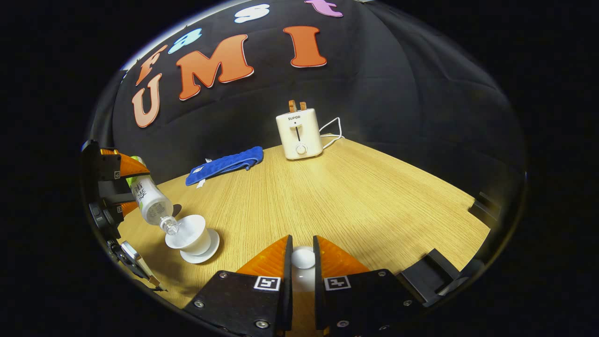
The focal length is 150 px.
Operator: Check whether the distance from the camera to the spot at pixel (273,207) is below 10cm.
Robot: no
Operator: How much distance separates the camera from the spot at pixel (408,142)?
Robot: 61.1cm
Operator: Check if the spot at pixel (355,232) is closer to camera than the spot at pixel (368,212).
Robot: yes
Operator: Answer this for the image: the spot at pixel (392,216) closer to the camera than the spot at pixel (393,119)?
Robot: yes
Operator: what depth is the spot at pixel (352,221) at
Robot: 19.9cm
